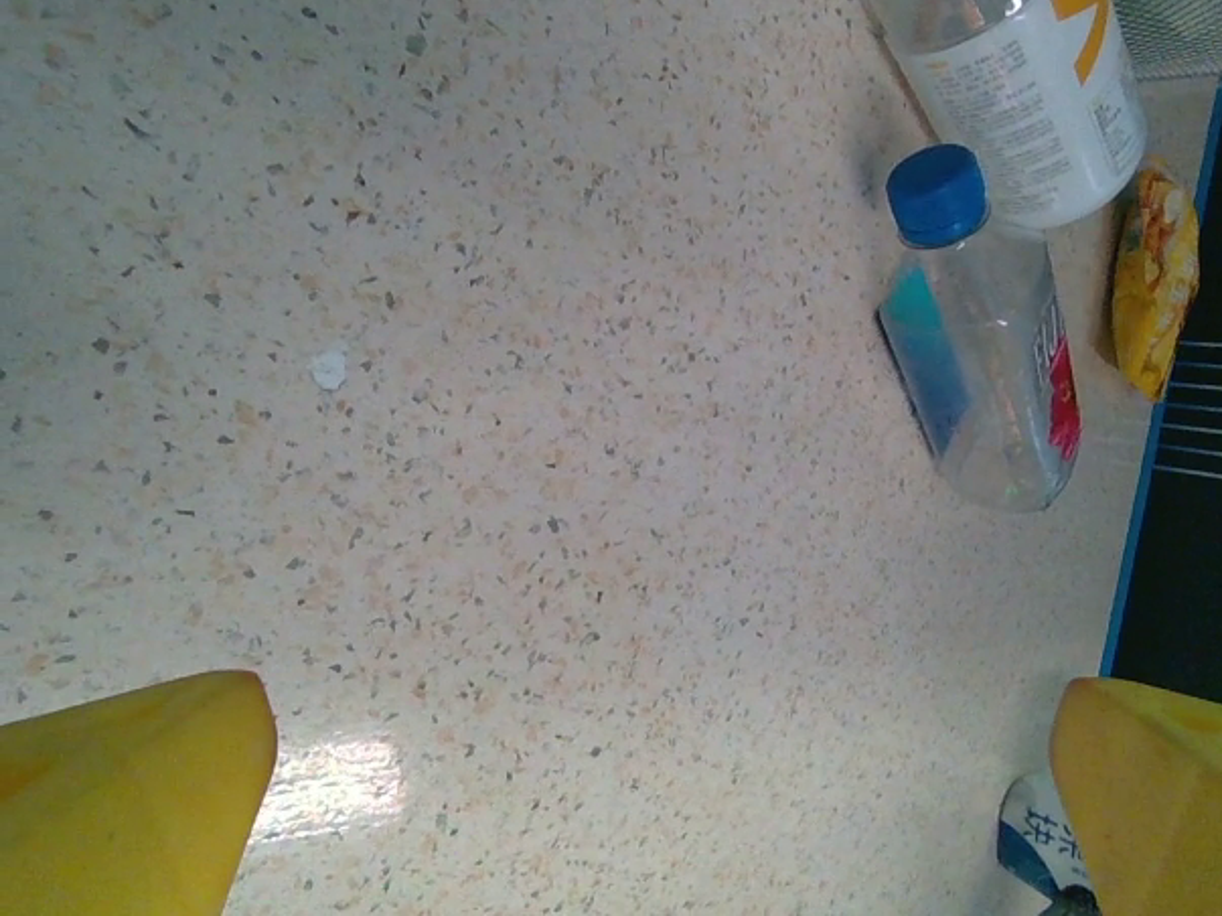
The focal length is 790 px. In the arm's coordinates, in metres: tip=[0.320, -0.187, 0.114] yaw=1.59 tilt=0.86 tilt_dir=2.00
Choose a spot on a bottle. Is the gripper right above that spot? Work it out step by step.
Bottle: at (969, 317)
Where the gripper would land: (304, 537)
Gap right in the image ≈ 0.218 m
Gap up in the image ≈ 0.041 m
Image right, in the arm's axes = (cos(yaw), sin(yaw)) = (cos(1.59), sin(1.59)) = (-0.019, 1.000)
Image up, in the arm's axes = (-sin(yaw), cos(yaw)) = (-1.000, -0.019)
Move = gap right × image right + gap up × image up = 0.218 × (-0.019, 1.000) + 0.041 × (-1.000, -0.019) = (-0.045, 0.217) m
New position = tip + move = (0.320, -0.187) + (-0.045, 0.217) = (0.275, 0.030) m
Length of the move = √((-0.045)² + 0.217²) = 0.222 m
Lined up (within 0.02 m)? 0.222 ≥ 0.02, so no
